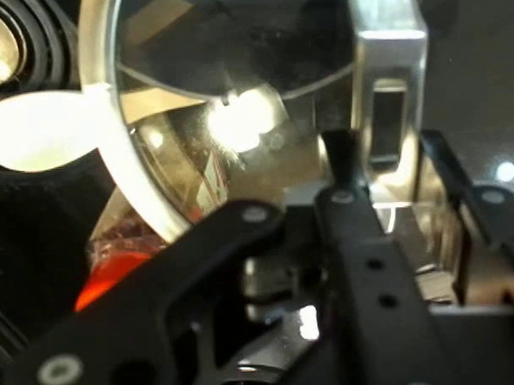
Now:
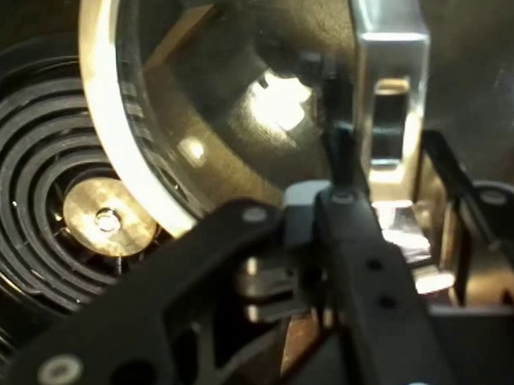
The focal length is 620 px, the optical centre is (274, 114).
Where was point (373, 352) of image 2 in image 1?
on the gripper
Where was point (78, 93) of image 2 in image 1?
out of view
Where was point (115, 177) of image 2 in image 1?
out of view
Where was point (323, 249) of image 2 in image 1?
on the gripper
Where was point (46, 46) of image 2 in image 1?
out of view
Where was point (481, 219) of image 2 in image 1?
on the gripper
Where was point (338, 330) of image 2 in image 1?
on the gripper
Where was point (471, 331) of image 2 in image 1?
on the gripper
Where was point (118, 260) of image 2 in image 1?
out of view
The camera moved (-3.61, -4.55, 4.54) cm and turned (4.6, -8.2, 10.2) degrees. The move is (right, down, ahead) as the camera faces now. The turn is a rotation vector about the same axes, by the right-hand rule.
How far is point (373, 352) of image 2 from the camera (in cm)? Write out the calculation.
Same point in image 1: it moves with the camera, so can't triangulate
Depth by eye ≈ 7.7 cm
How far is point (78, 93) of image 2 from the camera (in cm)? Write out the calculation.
Same point in image 1: out of view, so can't triangulate
Depth by eye ≈ 35.1 cm
